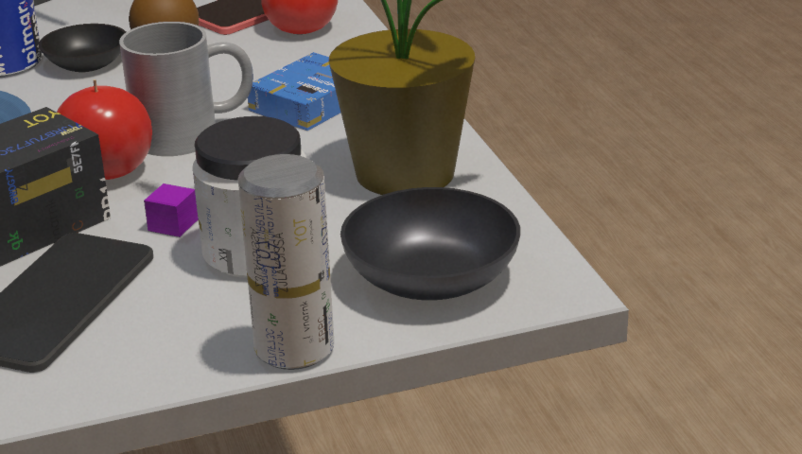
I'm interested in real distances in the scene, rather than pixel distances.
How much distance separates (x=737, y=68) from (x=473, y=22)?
2.033 ft

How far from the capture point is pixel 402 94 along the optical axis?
1.064 m

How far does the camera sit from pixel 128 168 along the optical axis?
1.145 metres

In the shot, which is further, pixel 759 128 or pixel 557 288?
pixel 759 128

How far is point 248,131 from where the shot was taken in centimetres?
101.8

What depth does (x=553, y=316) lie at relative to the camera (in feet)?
3.200

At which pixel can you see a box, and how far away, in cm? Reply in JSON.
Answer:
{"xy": [297, 93], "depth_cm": 123.9}

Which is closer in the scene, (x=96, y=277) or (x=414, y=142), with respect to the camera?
(x=96, y=277)

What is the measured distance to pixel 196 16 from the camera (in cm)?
136.6

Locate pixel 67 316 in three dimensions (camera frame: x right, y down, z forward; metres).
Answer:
(-0.227, 0.061, 0.977)

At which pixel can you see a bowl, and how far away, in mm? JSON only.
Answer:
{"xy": [430, 241], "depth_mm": 1053}

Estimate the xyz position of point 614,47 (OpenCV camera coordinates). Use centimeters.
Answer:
(46.7, -39.3, 314.0)

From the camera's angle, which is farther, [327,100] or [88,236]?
[327,100]

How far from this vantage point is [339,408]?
2.049 metres

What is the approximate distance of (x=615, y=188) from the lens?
8.489 feet

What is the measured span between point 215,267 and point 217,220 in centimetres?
4.2

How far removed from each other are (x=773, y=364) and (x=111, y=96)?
128.5 cm

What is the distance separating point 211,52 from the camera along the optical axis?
119.6 cm

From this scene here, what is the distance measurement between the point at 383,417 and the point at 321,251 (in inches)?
45.66
